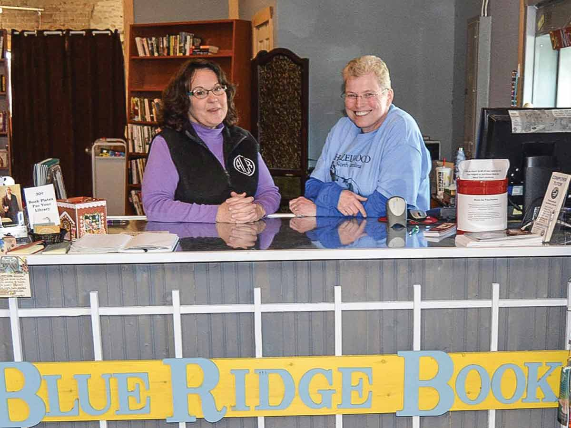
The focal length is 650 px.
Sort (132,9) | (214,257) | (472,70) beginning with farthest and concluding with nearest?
(132,9), (472,70), (214,257)

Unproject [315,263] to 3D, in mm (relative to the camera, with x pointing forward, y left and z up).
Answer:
(2121, -97, -163)

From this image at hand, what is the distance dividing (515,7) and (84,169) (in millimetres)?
5189

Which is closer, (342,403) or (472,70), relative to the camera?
(342,403)

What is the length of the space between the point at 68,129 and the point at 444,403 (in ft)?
20.9

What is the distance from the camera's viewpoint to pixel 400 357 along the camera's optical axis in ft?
6.98

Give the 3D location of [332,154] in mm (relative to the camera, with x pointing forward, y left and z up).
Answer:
(2990, -218, 275)

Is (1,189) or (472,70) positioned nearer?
(1,189)

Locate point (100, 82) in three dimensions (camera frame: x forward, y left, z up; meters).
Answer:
(7.40, 2.11, 1.51)

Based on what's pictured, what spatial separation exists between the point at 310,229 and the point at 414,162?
0.56 meters

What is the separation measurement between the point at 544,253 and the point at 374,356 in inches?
25.3

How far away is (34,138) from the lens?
298 inches

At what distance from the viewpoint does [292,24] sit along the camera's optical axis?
5.23m

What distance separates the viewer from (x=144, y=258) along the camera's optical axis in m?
2.04

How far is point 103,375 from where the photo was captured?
211 centimetres

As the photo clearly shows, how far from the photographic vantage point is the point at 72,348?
7.10ft

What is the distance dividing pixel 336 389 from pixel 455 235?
68 centimetres

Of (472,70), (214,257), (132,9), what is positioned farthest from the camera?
(132,9)

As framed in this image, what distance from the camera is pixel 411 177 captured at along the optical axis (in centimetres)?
268

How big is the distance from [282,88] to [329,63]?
48 centimetres

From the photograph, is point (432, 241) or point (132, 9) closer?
point (432, 241)

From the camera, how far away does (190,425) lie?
218 centimetres

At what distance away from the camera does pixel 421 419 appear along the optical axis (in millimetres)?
2195
